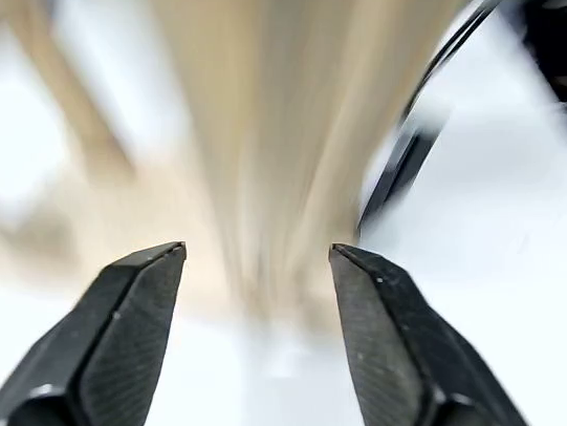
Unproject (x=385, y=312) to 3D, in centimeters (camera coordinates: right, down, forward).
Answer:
(2.0, 1.9, 6.2)

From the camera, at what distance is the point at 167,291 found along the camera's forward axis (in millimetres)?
85

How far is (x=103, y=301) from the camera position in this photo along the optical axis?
6.0 centimetres

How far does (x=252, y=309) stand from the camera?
0.163 m

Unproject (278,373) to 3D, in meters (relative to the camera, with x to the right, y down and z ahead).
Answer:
(-0.003, 0.080, 0.154)

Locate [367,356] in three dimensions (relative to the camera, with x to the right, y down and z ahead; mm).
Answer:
(19, 32, 69)

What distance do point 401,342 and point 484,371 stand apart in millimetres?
14

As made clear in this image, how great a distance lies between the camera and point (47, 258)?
196 mm

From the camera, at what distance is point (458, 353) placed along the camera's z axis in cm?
5.6

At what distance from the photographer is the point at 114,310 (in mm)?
58

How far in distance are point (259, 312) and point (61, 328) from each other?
0.116 m

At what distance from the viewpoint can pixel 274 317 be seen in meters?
0.162

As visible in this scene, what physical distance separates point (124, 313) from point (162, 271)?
2.2 centimetres

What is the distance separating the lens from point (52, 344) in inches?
2.05

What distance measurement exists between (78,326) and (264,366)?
0.119 meters

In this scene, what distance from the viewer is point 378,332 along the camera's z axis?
6.5cm
